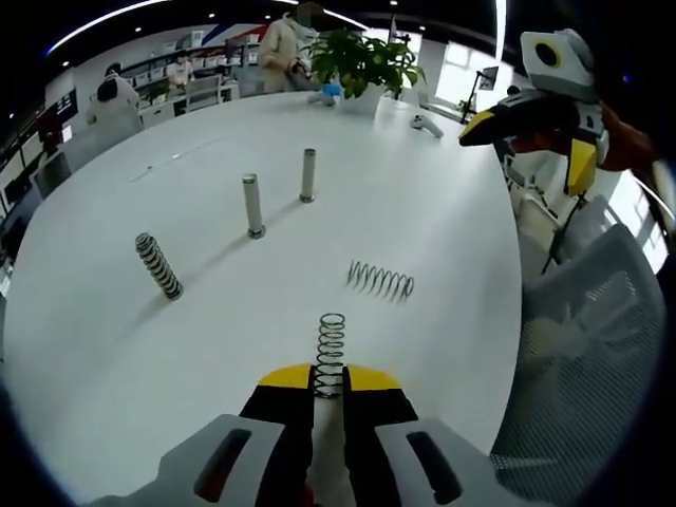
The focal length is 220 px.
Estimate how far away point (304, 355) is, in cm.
13.0
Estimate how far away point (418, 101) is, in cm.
255.9
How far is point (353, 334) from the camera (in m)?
0.143
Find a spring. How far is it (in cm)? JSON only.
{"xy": [333, 342], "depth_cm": 13.8}
